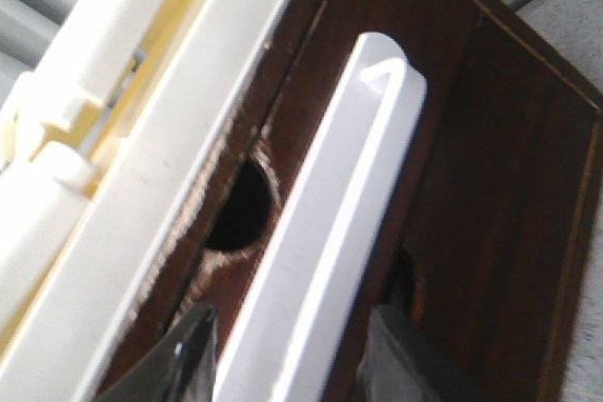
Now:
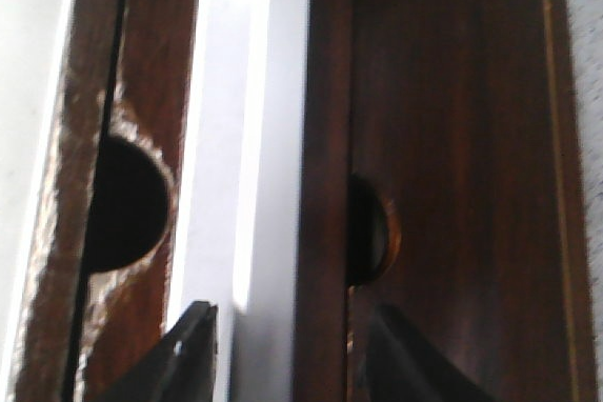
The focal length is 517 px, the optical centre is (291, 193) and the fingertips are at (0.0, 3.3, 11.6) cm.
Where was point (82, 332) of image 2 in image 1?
[189, 287]
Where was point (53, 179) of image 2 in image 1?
[207, 175]
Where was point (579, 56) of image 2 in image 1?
[601, 220]
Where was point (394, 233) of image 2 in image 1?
[419, 305]
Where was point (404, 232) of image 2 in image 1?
[427, 306]
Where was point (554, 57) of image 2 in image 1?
[581, 213]
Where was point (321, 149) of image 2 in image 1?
[387, 221]
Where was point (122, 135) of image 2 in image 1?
[257, 159]
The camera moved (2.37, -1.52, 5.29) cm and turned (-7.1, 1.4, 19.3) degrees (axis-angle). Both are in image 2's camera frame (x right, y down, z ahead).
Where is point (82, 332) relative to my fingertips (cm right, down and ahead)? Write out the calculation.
Same point in image 1: (189, 287)
Lens distortion: small
With the camera's turn undone = (189, 287) rotated by (7.1, -1.4, -19.3) degrees = (204, 253)
Parallax in x = 204 − 82 = 122 px
Pixels from centre = 204 − 291 = -87 px
Depth = (focal length × move right − pixels from centre × move ahead) / parallax = (517 × 2.37 − (-87) × 5.29) / 122 = (1225.29 − (-460.23)) / 122 = 1685.52 / 122 = 13.8 cm
Right of the camera = (x − centre x) × depth / focal length = (82 − 291) × 13.8 / 517 = -5.6 cm
Down from the camera = (y − centre y) × depth / focal length = (332 − 193) × 13.8 / 517 = 3.7 cm
Offset = (right, down, depth) − fingertips = (-5.6, 3.7, 13.8) − (0.0, 3.3, 11.6) = (-5.6, 0.4, 2.2) cm
Between the fingers? no
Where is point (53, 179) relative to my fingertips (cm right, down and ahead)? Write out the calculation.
Same point in image 1: (207, 175)
Lens distortion: small
With the camera's turn undone = (207, 175) rotated by (7.1, -1.4, -19.3) degrees = (181, 143)
Parallax in x = 181 − 53 = 128 px
Pixels from centre = 181 − 291 = -110 px
Depth = (focal length × move right − pixels from centre × move ahead) / parallax = (517 × 2.37 − (-110) × 5.29) / 128 = (1225.29 − (-581.9)) / 128 = 1807.19 / 128 = 14.1 cm
Right of the camera = (x − centre x) × depth / focal length = (53 − 291) × 14.1 / 517 = -6.5 cm
Down from the camera = (y − centre y) × depth / focal length = (179 − 193) × 14.1 / 517 = -0.4 cm
Offset = (right, down, depth) − fingertips = (-6.5, -0.4, 14.1) − (0.0, 3.3, 11.6) = (-6.5, -3.7, 2.5) cm
Between the fingers? no
